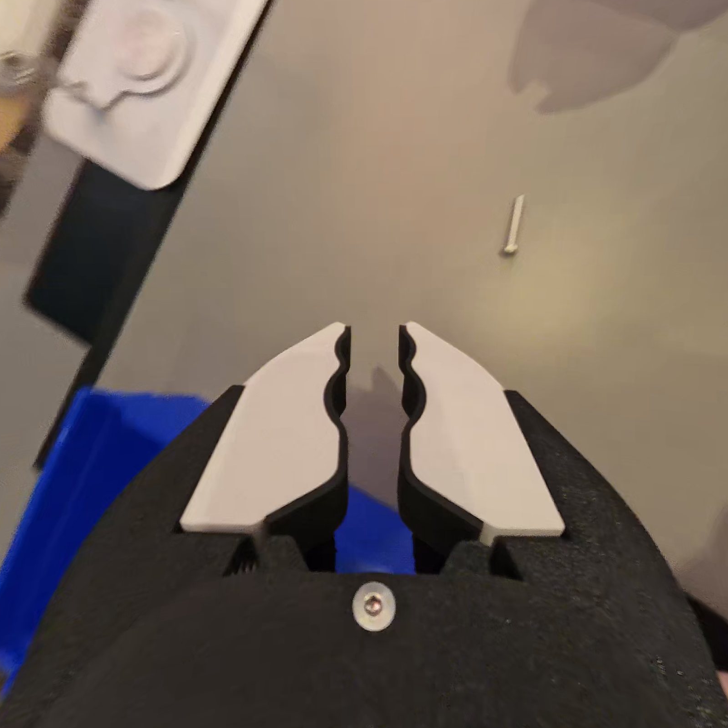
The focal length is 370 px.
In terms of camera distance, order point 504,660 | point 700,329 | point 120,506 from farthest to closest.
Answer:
point 700,329
point 120,506
point 504,660

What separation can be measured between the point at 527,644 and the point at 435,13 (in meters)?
0.394

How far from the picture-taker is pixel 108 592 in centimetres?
5.7

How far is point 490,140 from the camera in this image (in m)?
0.273

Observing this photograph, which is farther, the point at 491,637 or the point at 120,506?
the point at 120,506

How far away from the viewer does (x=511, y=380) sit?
0.276 meters

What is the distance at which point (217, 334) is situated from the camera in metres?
0.332

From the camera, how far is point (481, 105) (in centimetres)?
27.3

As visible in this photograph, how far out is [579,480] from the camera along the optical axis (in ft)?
0.234

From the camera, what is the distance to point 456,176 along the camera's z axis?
280 millimetres

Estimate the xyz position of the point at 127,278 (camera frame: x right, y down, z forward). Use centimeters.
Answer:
(-22.1, -8.3, 35.2)

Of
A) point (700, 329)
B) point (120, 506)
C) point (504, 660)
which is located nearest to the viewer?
point (504, 660)

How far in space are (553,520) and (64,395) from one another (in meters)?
0.447

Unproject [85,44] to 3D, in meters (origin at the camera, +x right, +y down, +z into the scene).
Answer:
(-0.263, -0.305, 0.346)

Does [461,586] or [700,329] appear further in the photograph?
[700,329]

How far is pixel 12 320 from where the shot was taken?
1.262ft

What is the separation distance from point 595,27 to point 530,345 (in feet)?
0.789

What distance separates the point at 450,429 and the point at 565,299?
234 mm

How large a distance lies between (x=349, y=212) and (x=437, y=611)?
29.9cm

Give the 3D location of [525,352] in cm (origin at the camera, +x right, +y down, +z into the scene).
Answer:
(12.5, -1.0, 27.3)

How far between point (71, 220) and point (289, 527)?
0.437 metres

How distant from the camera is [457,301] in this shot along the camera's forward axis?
0.929ft
